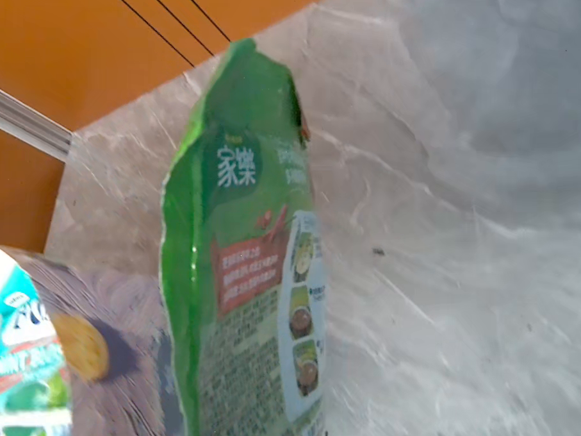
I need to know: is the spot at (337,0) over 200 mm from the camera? Yes
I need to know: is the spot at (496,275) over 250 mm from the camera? Yes
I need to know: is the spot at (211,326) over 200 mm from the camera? No
